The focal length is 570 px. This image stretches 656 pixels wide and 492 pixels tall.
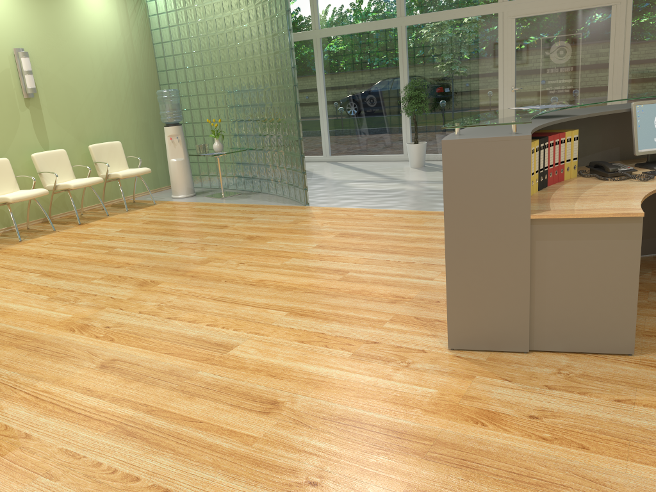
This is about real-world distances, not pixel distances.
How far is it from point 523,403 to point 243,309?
6.35 ft

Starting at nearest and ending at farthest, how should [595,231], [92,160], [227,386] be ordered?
[595,231] < [227,386] < [92,160]

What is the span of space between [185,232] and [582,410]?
460 cm

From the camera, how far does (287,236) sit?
5494 mm

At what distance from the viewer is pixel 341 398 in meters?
2.58

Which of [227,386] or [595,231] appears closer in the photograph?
[595,231]

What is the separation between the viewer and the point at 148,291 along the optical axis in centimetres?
426

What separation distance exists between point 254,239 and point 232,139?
3.12 metres

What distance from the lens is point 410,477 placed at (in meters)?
2.02

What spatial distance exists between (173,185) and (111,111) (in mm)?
1358

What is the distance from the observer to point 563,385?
252 centimetres

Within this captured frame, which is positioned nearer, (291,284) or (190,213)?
(291,284)

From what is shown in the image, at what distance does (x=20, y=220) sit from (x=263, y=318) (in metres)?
4.94

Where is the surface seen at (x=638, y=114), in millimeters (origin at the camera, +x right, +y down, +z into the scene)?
(1873, -791, 3428)

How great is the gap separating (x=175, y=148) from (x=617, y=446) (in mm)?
7068

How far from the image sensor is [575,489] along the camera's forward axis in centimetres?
190

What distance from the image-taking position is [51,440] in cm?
245

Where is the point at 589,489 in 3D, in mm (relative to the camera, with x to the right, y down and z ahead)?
(873, 811, 1895)

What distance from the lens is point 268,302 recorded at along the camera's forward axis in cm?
383

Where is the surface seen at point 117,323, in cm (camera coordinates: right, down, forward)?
(-137, 50, 370)

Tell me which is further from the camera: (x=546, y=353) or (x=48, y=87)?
(x=48, y=87)

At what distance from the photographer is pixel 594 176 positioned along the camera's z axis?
3.32m

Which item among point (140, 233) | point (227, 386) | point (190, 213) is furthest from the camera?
point (190, 213)
